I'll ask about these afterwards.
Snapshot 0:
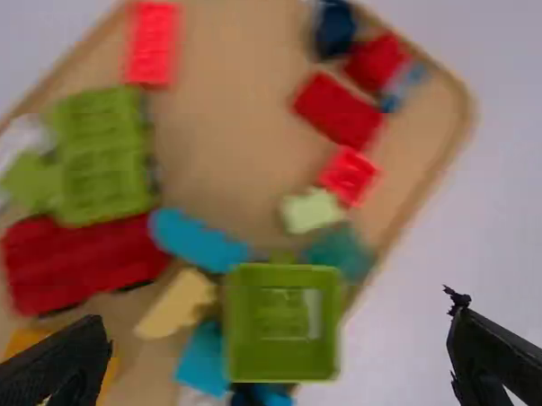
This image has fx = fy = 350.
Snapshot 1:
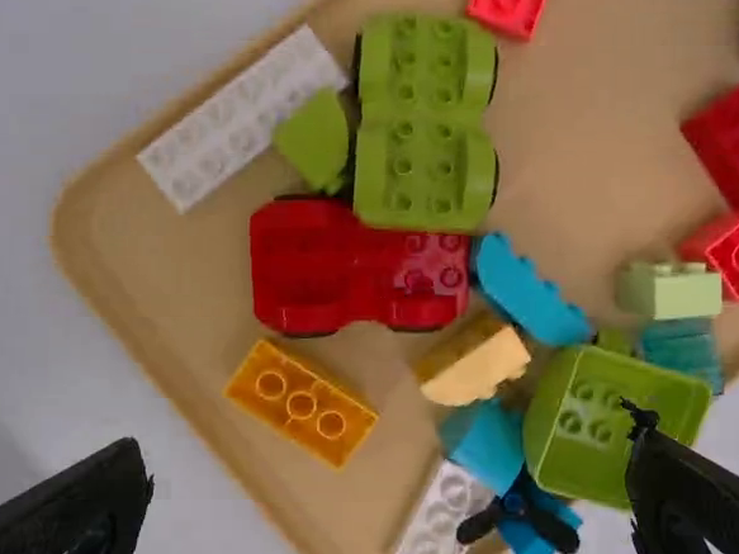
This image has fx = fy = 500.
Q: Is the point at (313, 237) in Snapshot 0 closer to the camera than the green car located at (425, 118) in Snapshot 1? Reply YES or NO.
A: NO
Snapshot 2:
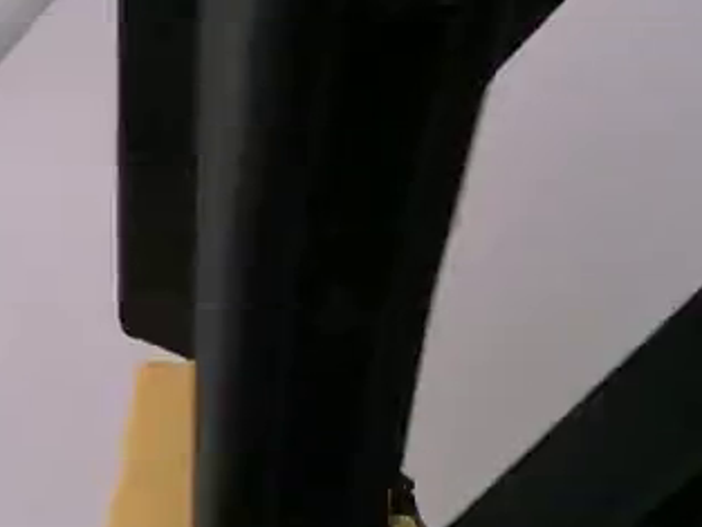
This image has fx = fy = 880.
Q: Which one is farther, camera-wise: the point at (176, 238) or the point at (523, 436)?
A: the point at (523, 436)
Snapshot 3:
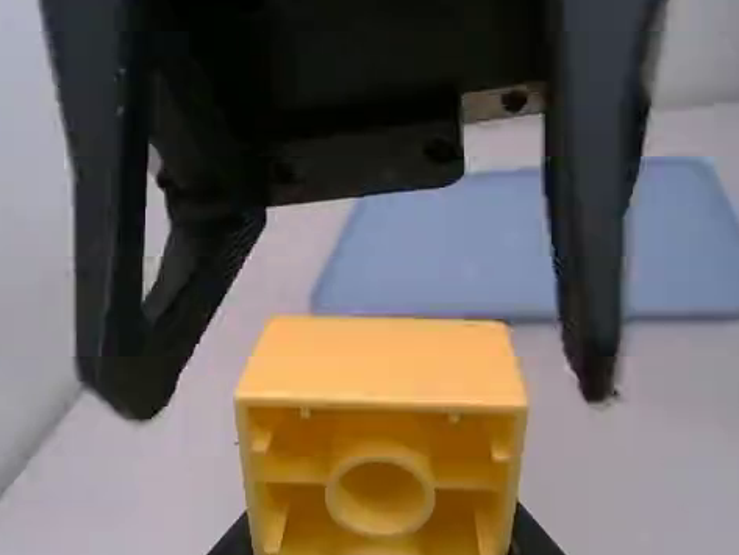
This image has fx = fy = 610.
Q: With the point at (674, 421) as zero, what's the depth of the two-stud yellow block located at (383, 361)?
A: -32.0 cm
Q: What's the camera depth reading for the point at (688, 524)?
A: 33.3 cm
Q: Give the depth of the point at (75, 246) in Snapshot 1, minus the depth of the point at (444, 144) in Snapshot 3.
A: 9.2 cm
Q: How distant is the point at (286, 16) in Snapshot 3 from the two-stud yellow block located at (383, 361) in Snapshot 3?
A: 8.0 cm
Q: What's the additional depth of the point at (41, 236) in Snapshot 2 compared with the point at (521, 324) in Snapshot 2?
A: 8.1 cm
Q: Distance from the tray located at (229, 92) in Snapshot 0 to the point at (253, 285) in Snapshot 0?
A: 14.4 cm
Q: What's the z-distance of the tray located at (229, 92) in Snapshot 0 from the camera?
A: 26.5 cm
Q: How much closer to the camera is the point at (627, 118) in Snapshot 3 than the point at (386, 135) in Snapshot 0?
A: 19.0 cm
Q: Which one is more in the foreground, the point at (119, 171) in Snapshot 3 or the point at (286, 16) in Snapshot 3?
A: the point at (119, 171) in Snapshot 3
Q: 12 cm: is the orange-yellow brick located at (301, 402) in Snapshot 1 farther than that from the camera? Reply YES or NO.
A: YES
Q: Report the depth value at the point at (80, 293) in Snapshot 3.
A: 8.7 cm
